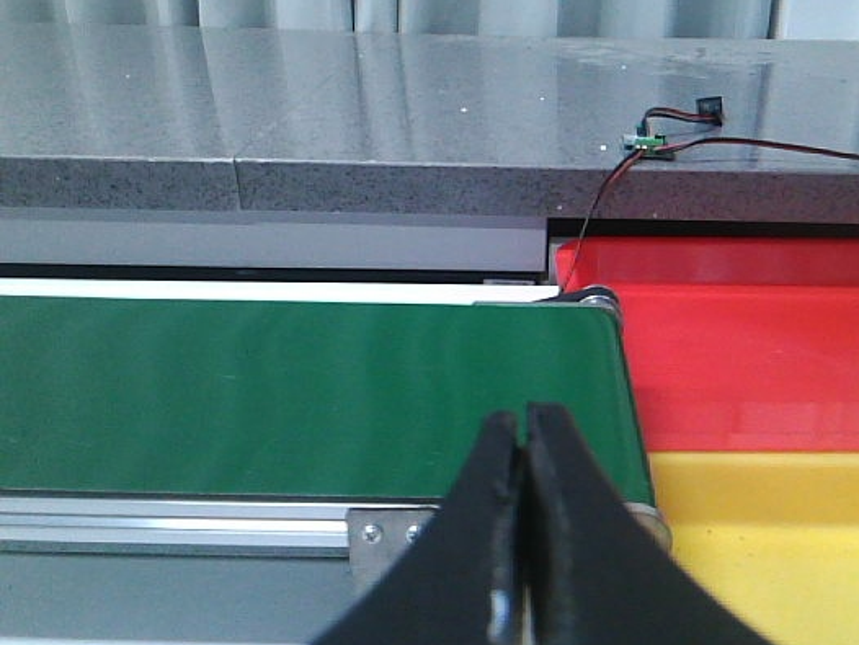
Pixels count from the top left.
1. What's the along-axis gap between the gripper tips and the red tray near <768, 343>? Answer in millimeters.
378 mm
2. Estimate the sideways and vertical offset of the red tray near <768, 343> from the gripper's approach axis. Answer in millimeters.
159 mm right, then 171 mm down
